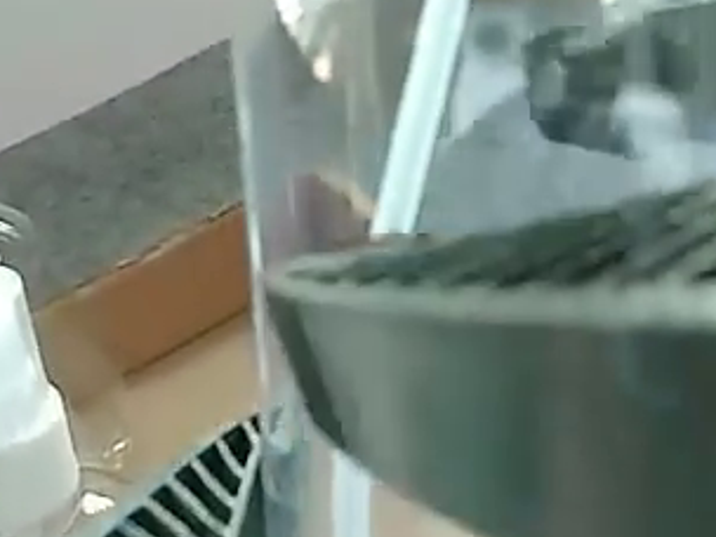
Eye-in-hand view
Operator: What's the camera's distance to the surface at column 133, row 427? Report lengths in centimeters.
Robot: 33.8 centimeters
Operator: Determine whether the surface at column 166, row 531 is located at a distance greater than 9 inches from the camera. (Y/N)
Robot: N
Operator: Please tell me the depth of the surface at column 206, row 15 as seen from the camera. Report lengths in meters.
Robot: 0.499 meters
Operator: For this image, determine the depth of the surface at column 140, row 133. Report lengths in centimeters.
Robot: 46.6 centimeters
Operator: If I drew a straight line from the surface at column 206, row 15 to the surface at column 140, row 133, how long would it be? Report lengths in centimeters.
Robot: 7.2 centimeters
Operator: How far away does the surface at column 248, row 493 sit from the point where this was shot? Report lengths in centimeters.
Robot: 11.8 centimeters
